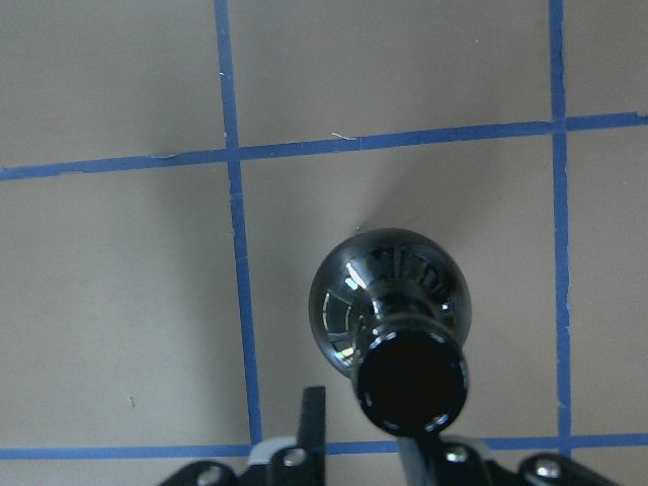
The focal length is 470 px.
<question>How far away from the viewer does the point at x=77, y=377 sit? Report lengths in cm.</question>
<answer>Around 39.0 centimetres</answer>
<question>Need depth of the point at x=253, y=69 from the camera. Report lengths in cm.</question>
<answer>Around 35.2 centimetres</answer>
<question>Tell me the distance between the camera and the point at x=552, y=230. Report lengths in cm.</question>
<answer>Around 34.3 centimetres</answer>
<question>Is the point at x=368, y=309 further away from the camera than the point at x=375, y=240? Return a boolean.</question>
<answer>False</answer>
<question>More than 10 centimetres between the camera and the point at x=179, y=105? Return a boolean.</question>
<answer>True</answer>
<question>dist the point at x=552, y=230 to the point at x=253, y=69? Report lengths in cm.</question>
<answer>Around 25.2 centimetres</answer>
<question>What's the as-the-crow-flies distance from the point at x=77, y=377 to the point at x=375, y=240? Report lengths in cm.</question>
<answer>Around 30.9 centimetres</answer>
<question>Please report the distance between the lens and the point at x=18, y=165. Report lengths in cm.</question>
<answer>Around 37.7 centimetres</answer>
